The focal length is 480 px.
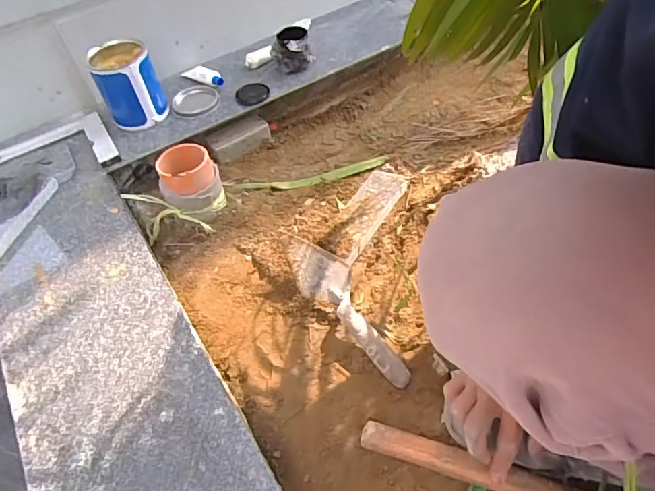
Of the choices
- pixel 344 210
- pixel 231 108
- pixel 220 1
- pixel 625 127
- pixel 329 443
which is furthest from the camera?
pixel 220 1

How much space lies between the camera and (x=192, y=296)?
2.430 ft

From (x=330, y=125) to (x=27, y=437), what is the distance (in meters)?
0.750

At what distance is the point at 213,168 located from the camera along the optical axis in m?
0.805

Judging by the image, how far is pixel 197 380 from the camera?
541 mm

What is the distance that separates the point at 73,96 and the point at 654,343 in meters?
1.009

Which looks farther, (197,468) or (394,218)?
(394,218)

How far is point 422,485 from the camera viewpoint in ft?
1.749

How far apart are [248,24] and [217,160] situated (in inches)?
15.52

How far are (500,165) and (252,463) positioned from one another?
538mm

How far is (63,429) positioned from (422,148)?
736 mm

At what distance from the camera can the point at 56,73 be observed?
0.876 metres

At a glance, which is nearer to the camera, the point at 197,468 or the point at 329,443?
the point at 197,468

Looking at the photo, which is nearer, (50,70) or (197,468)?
(197,468)

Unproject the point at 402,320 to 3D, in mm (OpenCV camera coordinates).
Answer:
(105, 104, 663)

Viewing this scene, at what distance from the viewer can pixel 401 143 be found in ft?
3.086

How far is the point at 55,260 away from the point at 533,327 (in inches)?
27.05

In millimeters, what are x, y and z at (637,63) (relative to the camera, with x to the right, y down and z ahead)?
(131, -76, 200)

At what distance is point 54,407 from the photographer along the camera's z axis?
0.539 meters

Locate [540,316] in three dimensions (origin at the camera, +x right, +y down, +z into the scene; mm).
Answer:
(82, 27, 183)

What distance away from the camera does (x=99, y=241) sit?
702 millimetres

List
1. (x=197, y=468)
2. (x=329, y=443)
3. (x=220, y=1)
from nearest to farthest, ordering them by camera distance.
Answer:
(x=197, y=468) → (x=329, y=443) → (x=220, y=1)

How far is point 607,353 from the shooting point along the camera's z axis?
18.5 cm
